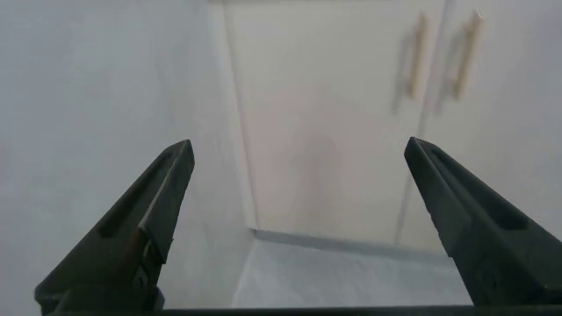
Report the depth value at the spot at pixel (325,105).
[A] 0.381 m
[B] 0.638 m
[B] 0.638 m
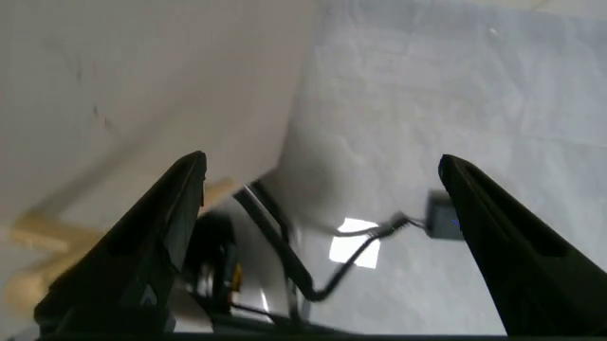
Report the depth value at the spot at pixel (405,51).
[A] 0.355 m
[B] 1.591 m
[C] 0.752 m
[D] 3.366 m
[C] 0.752 m
